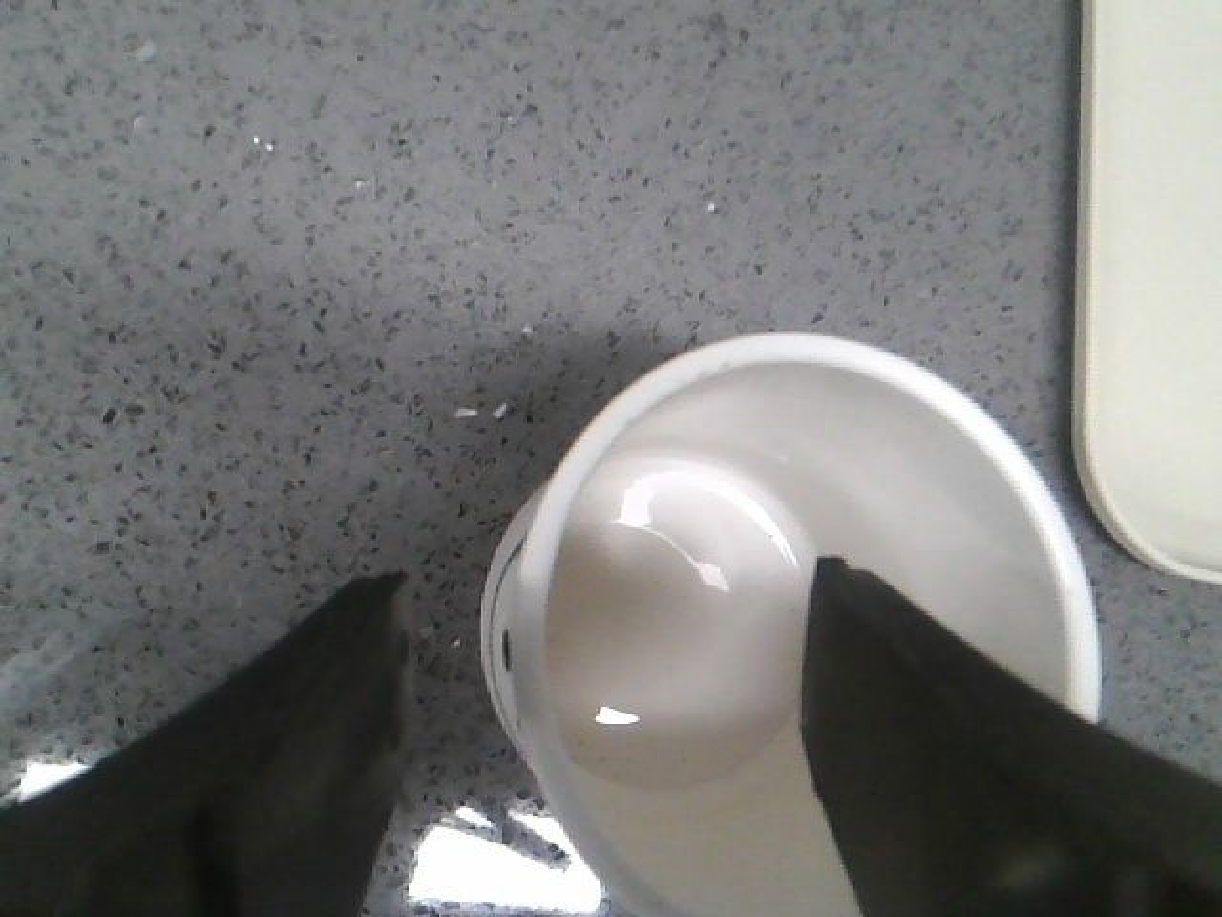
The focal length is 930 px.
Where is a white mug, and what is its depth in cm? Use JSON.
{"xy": [646, 593], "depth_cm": 21.8}
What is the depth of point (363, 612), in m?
0.101
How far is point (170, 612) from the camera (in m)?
0.193
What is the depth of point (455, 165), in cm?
22.9
